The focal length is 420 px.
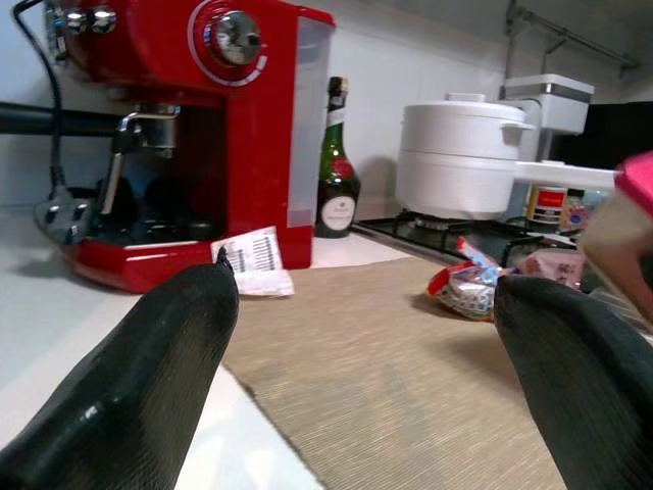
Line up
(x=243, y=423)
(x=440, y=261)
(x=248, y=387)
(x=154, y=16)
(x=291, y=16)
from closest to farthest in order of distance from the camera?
(x=243, y=423), (x=248, y=387), (x=154, y=16), (x=291, y=16), (x=440, y=261)

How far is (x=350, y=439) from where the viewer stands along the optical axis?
207 millimetres

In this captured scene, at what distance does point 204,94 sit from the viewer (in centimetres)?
37.0

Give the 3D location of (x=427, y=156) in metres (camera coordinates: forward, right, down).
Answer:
(0.619, 0.144, -0.131)

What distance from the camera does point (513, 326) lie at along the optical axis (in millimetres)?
91

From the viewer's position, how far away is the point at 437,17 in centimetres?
81.5

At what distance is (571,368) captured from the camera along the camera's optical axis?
0.07 metres

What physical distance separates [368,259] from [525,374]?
445 millimetres

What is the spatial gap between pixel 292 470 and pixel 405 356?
0.429 feet

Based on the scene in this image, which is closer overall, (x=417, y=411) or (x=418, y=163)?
(x=417, y=411)

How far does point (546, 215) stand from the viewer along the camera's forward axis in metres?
0.80

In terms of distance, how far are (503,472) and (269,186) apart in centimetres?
31.4

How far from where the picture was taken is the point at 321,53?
0.42 metres

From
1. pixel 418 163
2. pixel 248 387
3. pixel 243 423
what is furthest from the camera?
pixel 418 163

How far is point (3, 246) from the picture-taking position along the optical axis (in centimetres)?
44.5

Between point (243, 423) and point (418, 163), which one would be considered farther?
point (418, 163)

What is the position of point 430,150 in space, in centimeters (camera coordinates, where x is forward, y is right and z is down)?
(61.5, 14.7, -13.9)

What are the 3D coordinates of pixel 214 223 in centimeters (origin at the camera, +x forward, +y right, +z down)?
(41.1, -11.4, -2.1)

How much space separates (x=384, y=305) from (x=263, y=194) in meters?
0.16

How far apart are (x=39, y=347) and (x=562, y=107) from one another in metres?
1.03

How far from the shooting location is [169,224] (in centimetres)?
45.2
